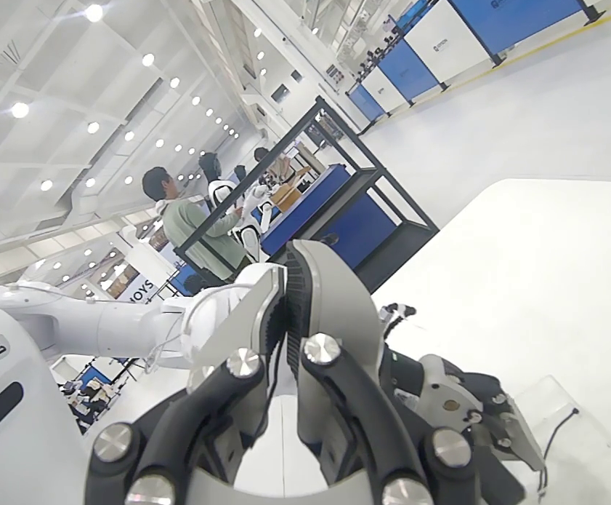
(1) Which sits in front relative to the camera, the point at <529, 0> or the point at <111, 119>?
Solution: The point at <529, 0>
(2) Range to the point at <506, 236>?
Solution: Roughly 25.2 inches
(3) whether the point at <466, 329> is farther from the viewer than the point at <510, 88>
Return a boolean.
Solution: False
